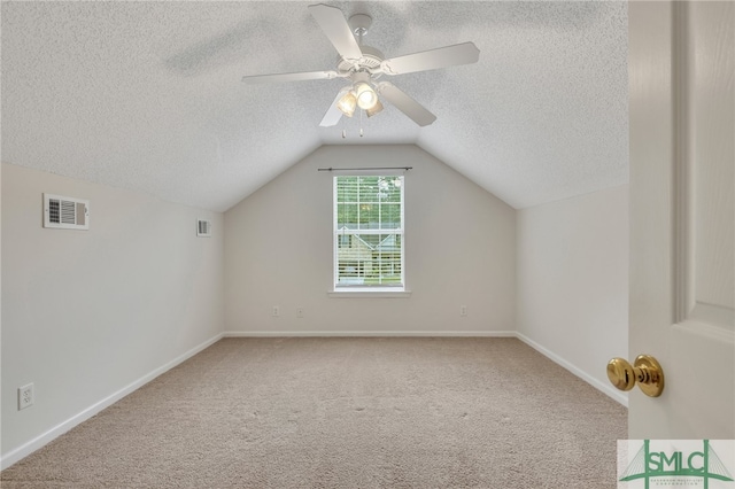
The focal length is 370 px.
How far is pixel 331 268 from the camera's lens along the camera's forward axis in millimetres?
4578

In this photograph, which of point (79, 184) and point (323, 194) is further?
point (323, 194)

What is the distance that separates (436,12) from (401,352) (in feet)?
10.1

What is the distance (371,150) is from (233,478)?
366cm

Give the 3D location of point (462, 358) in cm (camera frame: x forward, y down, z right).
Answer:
(366, 115, 95)

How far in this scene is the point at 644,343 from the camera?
2.11 ft

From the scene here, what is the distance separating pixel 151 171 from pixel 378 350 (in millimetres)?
2713

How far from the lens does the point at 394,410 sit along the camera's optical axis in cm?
250

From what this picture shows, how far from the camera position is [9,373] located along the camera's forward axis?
1.88 metres

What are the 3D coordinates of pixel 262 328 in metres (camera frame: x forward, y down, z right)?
(4.56, 1.05, -1.31)

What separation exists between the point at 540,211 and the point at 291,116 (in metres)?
2.72

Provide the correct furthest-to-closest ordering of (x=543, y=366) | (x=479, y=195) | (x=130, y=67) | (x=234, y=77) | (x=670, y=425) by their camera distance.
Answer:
(x=479, y=195) > (x=543, y=366) > (x=234, y=77) > (x=130, y=67) > (x=670, y=425)

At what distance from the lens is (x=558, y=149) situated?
271 cm

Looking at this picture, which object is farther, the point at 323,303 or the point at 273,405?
the point at 323,303

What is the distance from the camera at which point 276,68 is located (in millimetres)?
2395

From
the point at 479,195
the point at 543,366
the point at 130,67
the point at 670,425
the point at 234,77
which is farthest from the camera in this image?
the point at 479,195

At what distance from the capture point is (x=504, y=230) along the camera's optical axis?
179 inches

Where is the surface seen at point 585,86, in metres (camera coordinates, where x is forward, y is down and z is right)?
(2.00, -0.86, 1.19)

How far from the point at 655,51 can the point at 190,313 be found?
4.05 metres

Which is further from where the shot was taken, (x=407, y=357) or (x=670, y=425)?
(x=407, y=357)

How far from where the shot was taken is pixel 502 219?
4547 mm

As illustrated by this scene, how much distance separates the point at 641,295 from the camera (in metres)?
0.65

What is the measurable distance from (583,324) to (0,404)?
3.90 metres
